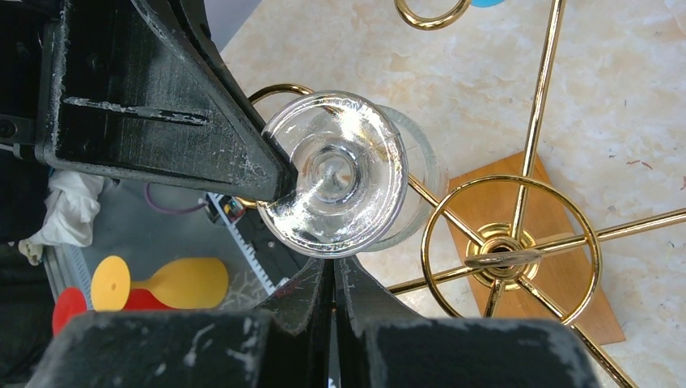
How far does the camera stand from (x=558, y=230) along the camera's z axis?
37.2 cm

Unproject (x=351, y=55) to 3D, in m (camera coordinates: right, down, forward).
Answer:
(0.013, -0.222, 0.550)

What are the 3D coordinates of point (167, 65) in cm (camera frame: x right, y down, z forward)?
(-5.6, -4.2, 11.2)

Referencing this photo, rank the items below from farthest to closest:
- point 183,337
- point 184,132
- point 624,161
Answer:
point 624,161
point 184,132
point 183,337

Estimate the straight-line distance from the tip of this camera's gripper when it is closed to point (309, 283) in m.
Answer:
0.055

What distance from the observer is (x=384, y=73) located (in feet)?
1.700

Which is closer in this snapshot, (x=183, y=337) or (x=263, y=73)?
(x=183, y=337)

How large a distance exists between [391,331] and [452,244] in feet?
1.397

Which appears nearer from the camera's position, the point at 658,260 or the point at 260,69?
the point at 658,260

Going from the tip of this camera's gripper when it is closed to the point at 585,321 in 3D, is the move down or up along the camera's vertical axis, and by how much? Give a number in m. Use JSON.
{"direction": "down", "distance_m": 0.106}

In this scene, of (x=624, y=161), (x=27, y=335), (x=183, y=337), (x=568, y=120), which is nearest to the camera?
(x=183, y=337)

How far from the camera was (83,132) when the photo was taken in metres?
0.114

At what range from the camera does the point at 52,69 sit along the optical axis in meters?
0.110

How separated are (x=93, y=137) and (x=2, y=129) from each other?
24mm

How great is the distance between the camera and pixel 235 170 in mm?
110

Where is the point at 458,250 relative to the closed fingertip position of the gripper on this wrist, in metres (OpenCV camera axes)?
(0.145, 0.047, 0.280)

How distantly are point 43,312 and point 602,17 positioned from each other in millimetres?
1125

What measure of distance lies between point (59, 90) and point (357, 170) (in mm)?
98

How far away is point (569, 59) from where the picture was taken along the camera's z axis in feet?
1.358

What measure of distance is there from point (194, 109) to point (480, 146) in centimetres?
39.9

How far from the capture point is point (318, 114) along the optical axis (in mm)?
123

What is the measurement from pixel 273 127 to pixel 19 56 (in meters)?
0.080

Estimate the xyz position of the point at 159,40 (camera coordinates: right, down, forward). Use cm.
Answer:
(-5.9, -5.0, 11.1)

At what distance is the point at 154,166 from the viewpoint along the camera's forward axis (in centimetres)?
11.4

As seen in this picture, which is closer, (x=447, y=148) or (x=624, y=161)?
(x=624, y=161)

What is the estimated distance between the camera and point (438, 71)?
48.2 cm

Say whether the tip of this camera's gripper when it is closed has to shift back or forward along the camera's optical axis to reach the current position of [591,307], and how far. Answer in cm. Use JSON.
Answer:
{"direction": "forward", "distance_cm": 19.8}
